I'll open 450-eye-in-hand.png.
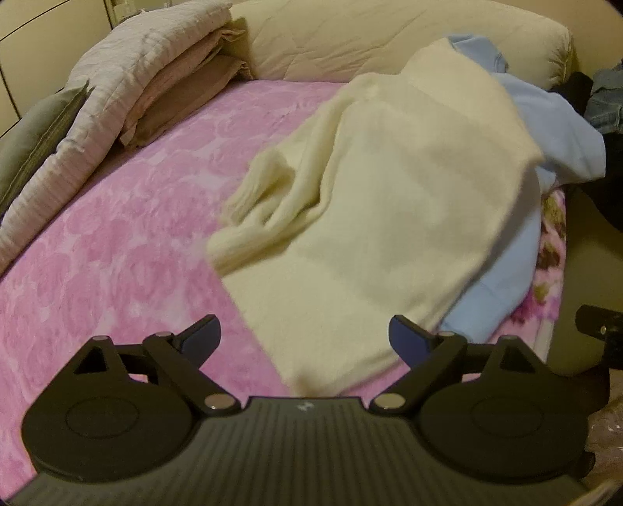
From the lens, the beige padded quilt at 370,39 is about 47.4 cm away.
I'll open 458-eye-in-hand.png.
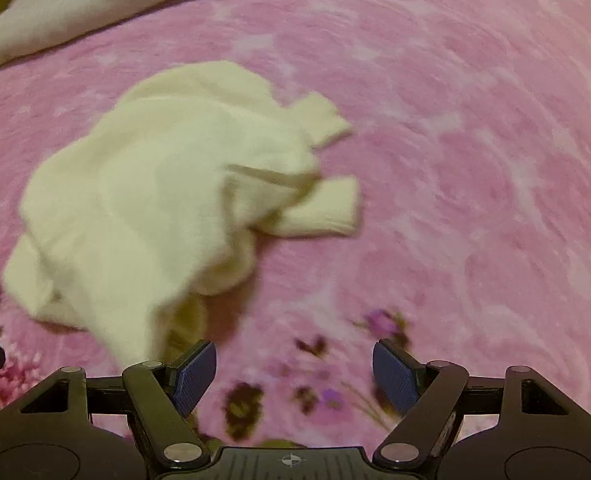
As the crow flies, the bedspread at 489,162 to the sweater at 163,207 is 38.0 cm.
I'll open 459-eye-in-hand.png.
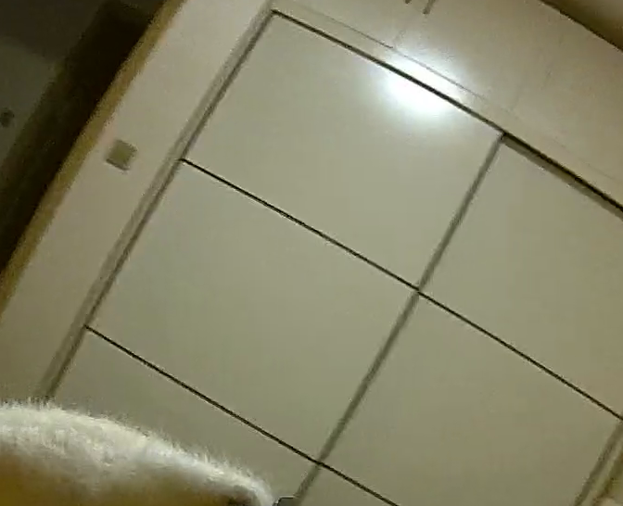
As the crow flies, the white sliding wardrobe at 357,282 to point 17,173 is 146.8 cm.
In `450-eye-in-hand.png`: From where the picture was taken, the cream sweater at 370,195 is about 24.6 cm away.
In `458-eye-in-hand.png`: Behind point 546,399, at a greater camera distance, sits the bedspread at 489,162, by 32.2 cm.
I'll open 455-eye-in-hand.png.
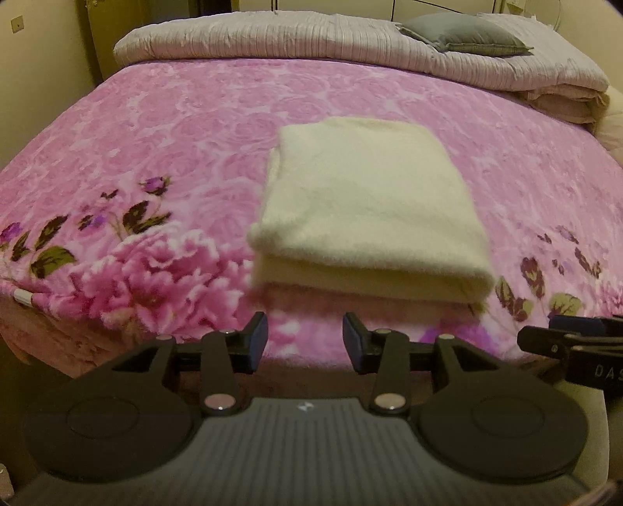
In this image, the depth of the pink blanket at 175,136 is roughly 44.7 cm.
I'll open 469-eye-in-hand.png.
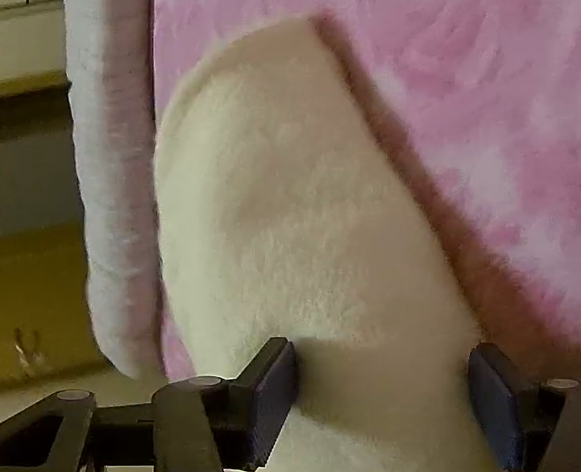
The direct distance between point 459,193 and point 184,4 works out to 44.8 cm.
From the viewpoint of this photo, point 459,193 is 21.1 cm away.
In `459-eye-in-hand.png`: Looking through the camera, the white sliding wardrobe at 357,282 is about 229.3 cm away.
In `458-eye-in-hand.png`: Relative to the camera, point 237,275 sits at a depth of 37.5 cm.
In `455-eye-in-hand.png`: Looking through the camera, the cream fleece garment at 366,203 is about 24.2 cm away.
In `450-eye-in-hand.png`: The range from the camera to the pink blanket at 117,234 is 43.2 cm.
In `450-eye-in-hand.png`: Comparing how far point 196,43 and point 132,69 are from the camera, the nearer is point 132,69.
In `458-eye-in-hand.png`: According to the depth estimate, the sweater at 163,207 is 38.3 cm from the camera.
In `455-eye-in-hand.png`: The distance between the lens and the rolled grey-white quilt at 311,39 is 70.4 cm.
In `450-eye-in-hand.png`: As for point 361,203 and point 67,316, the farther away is point 67,316.
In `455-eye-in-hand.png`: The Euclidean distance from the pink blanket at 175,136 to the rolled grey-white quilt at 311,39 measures 55.6 cm.
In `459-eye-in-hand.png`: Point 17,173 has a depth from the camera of 265.6 cm.
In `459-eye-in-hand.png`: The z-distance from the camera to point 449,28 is 256.1 cm.
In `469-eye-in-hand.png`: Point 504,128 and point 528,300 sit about 5.7 cm from each other.
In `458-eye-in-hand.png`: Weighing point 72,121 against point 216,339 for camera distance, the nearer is point 216,339.
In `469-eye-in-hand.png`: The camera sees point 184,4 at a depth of 56.5 cm.
